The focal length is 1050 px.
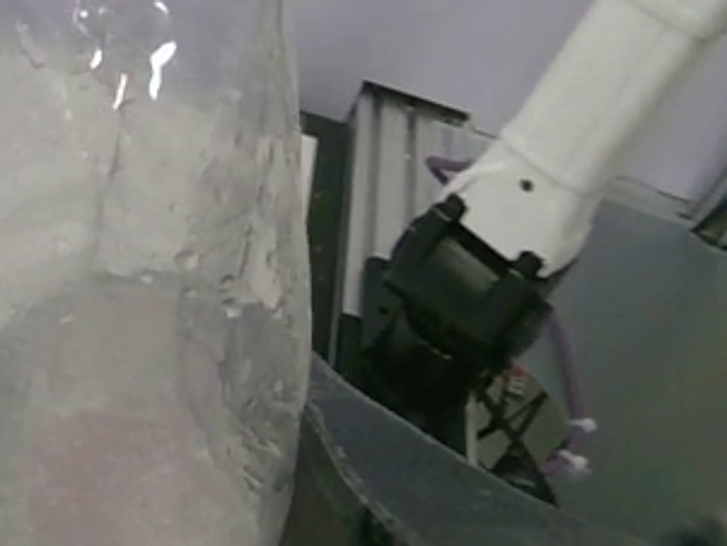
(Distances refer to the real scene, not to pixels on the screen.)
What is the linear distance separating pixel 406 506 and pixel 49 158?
0.038 meters

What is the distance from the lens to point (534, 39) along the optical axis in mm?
858

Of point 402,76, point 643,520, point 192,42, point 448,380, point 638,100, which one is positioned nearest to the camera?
point 192,42

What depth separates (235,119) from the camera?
3.35 inches

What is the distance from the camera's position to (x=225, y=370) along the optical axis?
92 mm

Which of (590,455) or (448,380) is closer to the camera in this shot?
(448,380)

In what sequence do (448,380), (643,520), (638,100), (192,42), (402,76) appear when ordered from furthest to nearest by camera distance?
(402,76), (643,520), (448,380), (638,100), (192,42)

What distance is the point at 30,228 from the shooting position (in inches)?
3.25

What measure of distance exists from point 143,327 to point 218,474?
0.052 ft

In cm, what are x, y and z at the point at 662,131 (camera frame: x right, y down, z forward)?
(22.9, -11.4, 89.9)

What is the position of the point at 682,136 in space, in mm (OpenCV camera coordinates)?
(243, -110, 897)

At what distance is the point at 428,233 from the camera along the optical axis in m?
0.575

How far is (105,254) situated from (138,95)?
0.013 meters

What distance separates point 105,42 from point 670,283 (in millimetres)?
814

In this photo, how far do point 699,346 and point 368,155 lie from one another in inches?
10.58

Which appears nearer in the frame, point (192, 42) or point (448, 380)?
point (192, 42)

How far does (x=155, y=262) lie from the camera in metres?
0.085

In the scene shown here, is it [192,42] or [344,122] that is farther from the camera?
[344,122]

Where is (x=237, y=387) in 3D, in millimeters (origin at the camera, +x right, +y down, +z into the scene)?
(-11, 10, 93)

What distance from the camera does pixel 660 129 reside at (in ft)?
2.947

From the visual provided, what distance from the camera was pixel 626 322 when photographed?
80.6cm

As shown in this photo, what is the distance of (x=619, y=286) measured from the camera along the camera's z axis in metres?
0.833
